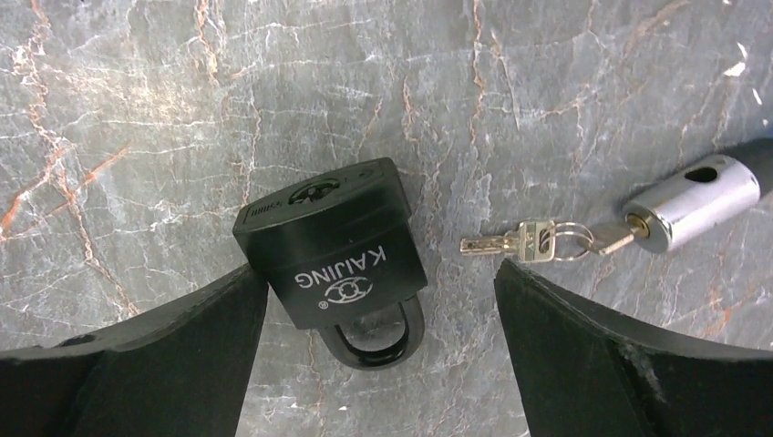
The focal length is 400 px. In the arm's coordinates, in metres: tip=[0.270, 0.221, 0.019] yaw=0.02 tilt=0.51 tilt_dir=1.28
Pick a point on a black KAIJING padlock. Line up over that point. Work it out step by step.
Black KAIJING padlock: at (333, 246)
Where the gripper would land: (380, 263)
Offset right in the image ≈ -0.018 m
Offset up in the image ≈ 0.017 m
Image right, in the arm's axes = (cos(yaw), sin(yaw)) = (cos(0.02), sin(0.02)) = (1.000, 0.020)
Image up, in the arm's axes = (-sin(yaw), cos(yaw)) = (-0.020, 1.000)
Move = offset right × image right + offset up × image up = -0.018 × (1.000, 0.020) + 0.017 × (-0.020, 1.000) = (-0.018, 0.017) m
Goal = tip + move = (0.270, 0.221) + (-0.018, 0.017) = (0.252, 0.238) m
Distance to move = √((-0.018)² + 0.017²) = 0.025 m
Lined up before moving (within 0.02 m)? 0.025 ≥ 0.02, so no
